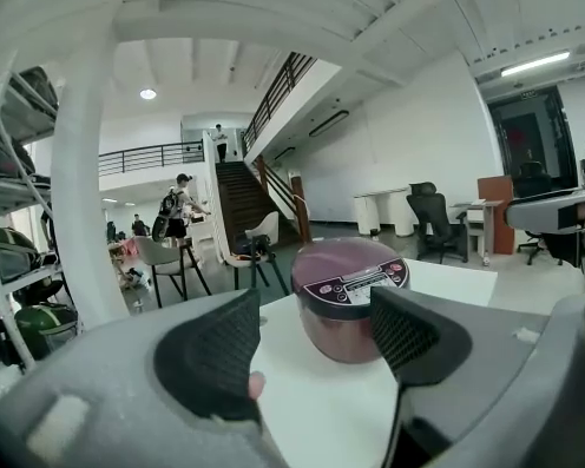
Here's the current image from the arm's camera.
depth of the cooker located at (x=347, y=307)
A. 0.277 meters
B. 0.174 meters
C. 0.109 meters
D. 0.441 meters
A
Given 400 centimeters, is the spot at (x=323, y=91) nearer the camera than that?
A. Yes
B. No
A
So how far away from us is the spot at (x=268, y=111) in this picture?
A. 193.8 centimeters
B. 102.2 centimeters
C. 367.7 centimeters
C
